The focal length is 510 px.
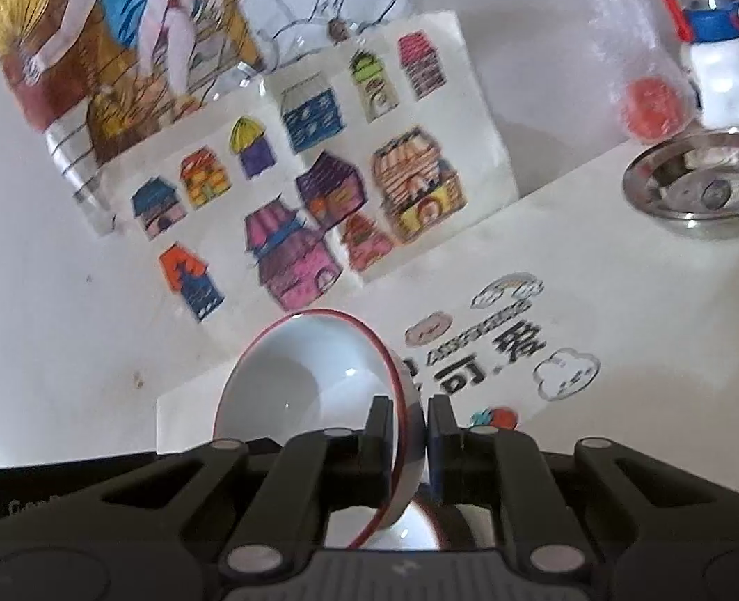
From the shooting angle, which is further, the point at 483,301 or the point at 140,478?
the point at 483,301

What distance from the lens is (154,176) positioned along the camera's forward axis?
44.5 centimetres

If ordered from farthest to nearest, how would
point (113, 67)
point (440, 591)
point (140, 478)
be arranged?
point (113, 67)
point (140, 478)
point (440, 591)

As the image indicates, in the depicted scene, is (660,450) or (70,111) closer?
(660,450)

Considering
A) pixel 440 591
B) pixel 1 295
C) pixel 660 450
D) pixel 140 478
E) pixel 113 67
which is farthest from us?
pixel 1 295

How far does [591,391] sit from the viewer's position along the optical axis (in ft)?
0.916

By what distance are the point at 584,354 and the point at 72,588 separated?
31.3cm

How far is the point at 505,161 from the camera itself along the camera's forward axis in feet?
1.656

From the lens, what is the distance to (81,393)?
0.513m

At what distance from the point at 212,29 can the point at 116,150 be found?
142 mm

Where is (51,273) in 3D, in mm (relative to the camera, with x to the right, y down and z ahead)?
(-328, -25, 456)

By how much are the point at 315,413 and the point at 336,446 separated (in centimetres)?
8.6

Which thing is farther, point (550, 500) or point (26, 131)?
point (26, 131)

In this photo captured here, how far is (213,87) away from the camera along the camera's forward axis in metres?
0.427

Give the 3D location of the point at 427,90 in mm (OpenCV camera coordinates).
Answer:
(55, -205, 470)

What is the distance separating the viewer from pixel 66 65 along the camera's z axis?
1.240 ft

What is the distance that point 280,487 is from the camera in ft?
0.250

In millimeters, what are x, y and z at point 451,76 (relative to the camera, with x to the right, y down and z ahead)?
(78, -221, 469)

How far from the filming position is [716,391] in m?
0.229

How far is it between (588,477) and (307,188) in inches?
17.04

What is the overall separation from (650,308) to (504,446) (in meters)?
0.269

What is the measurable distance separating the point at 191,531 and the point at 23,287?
0.520 m

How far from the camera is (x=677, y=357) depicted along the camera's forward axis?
0.263 meters
